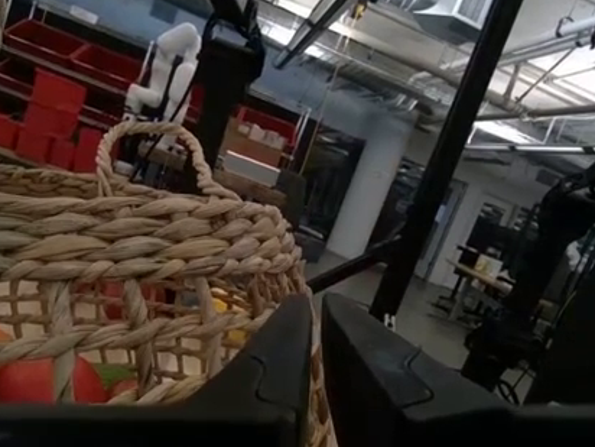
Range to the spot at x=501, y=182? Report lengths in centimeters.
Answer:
507.8 cm.
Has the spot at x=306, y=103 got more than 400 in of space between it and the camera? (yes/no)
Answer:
No.
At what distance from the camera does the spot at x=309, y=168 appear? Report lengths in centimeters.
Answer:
503.2 cm.
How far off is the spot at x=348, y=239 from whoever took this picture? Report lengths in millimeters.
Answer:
5082 mm.
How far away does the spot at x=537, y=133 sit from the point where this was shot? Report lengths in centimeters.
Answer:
504.7 cm.
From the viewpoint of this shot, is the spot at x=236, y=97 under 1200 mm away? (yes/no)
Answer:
Yes.
